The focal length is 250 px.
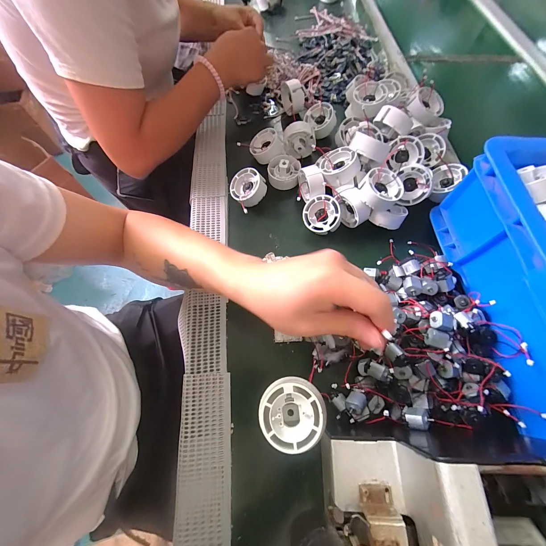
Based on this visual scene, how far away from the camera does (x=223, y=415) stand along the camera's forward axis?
11.79 inches

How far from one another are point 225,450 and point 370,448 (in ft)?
0.531

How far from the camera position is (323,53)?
562 millimetres

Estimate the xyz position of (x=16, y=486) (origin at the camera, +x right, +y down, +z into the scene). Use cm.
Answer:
(-21.4, 17.8, 21.1)

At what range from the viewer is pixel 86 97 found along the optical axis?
0.337 metres

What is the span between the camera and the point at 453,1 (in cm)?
95.7

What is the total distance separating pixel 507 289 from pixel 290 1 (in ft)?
2.785

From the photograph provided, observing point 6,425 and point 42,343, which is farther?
point 42,343

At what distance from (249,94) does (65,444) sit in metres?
0.606

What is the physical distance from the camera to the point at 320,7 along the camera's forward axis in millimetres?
658

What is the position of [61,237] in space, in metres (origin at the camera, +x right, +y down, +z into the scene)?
(-0.228, -0.038, 0.273)

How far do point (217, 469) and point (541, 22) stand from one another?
1.883 metres

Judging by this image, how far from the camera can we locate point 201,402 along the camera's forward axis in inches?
11.94

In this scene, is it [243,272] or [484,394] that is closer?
[243,272]

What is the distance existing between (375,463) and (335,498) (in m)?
0.043

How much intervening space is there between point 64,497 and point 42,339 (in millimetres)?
166

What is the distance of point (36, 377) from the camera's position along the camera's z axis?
23.0cm

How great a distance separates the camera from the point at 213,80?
0.431 m

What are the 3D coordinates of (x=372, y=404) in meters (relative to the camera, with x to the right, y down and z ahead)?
(0.110, 0.146, 0.279)

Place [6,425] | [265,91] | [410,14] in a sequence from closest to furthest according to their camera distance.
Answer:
1. [6,425]
2. [265,91]
3. [410,14]

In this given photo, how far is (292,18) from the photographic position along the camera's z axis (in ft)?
2.105

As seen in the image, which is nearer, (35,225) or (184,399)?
(35,225)

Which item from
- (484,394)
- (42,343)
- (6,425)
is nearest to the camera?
(6,425)
